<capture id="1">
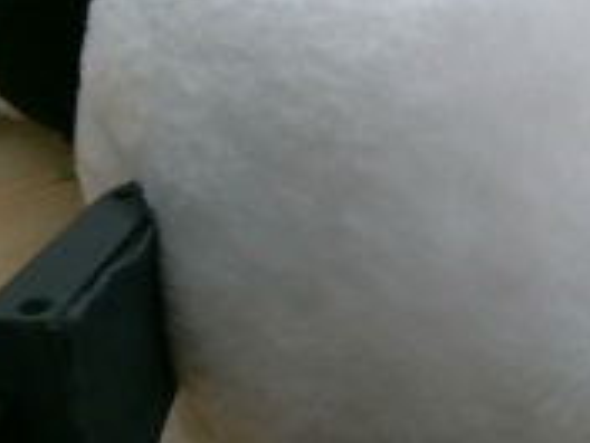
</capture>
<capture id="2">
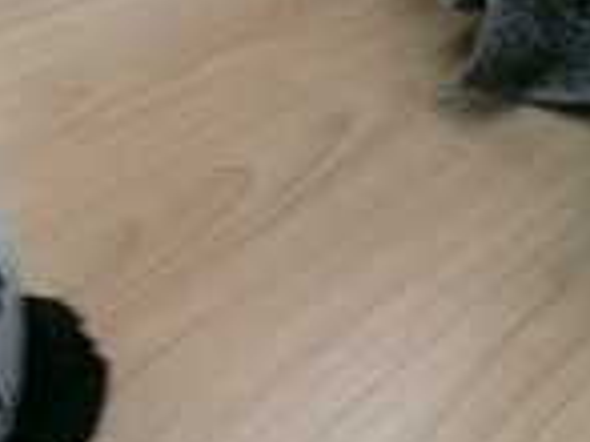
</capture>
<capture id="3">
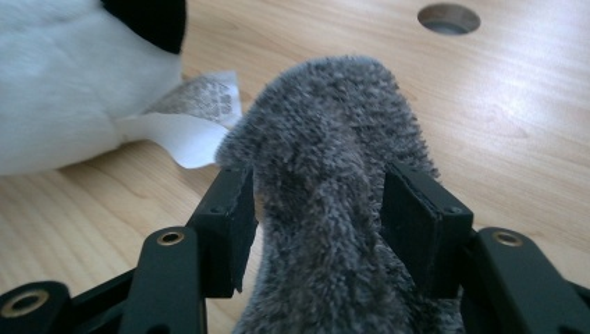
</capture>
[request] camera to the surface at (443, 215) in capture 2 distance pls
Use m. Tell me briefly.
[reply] Approximately 0.280 metres.
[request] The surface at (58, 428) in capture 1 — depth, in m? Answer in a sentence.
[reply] The depth is 0.071 metres.
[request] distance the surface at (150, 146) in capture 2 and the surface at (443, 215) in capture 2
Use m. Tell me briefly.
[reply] Roughly 0.097 metres.
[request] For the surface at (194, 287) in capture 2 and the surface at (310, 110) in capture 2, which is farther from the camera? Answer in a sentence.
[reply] My answer is the surface at (310, 110) in capture 2.
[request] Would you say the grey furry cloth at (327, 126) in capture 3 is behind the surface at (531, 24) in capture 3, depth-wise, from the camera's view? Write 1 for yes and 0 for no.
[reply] 0
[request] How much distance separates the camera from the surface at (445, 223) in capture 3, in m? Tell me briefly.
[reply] Estimated at 0.067 metres.
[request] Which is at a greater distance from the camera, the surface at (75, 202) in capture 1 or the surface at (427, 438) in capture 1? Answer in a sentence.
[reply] The farther one is the surface at (75, 202) in capture 1.
